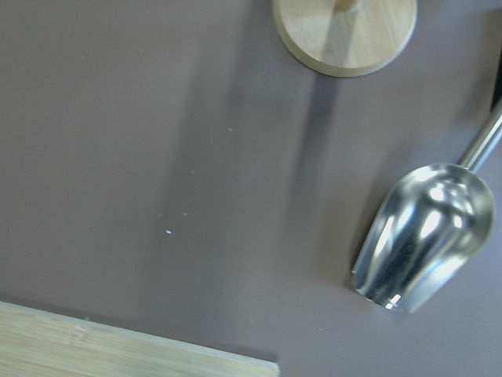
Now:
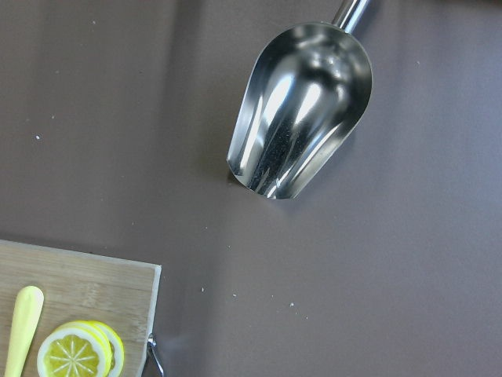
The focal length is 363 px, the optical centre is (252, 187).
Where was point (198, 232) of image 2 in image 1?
[313, 333]
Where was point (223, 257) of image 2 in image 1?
[335, 359]
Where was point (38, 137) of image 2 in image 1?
[168, 232]
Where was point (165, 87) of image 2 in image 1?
[290, 194]
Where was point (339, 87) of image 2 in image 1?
[458, 216]
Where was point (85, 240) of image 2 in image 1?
[206, 334]
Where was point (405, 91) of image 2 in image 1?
out of view
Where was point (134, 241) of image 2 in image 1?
[253, 338]
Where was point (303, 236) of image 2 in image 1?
[410, 344]
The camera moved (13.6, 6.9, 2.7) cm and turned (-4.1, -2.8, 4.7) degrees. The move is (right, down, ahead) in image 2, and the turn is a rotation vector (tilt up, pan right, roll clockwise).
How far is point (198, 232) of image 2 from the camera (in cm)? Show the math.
Match in image 1: (313, 333)
Lens distortion: small
With the camera's turn undone = (313, 333) rotated by (4.1, 2.8, -4.7) degrees = (340, 299)
Disparity in x = 340 − 198 = 142 px
Pixels from centre = 340 − 252 = 88 px
Depth = (focal length × move right − pixels from centre × move ahead) ÷ disparity = (363 × 13.6 − 88 × 2.7) ÷ 142 = (4936.8 − 237.6) ÷ 142 = 4699.2 ÷ 142 = 33.1 cm
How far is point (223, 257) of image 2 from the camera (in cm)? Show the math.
Match in image 1: (335, 359)
Lens distortion: small
With the camera's turn undone = (335, 359) rotated by (4.1, 2.8, -4.7) degrees = (364, 322)
Disparity in x = 364 − 223 = 141 px
Pixels from centre = 364 − 252 = 112 px
Depth = (focal length × move right − pixels from centre × move ahead) ÷ disparity = (363 × 13.6 − 112 × 2.7) ÷ 141 = (4936.8 − 302.4) ÷ 141 = 4634.4 ÷ 141 = 32.9 cm
